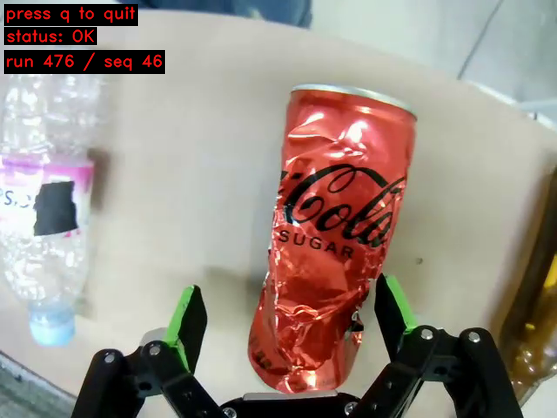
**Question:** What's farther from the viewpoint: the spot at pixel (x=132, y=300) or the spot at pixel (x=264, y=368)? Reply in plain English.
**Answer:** Probably the spot at pixel (x=132, y=300).

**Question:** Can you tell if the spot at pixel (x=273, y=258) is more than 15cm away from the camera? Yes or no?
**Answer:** No.

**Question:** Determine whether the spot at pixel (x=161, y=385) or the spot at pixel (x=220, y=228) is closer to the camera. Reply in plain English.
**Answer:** The spot at pixel (x=161, y=385) is nearer.

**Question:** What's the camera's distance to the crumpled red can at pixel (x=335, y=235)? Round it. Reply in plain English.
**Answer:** About 11cm.

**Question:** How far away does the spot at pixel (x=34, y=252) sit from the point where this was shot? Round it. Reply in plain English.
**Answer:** Around 12cm.

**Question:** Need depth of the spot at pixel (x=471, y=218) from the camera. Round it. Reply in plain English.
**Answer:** Approximately 14cm.

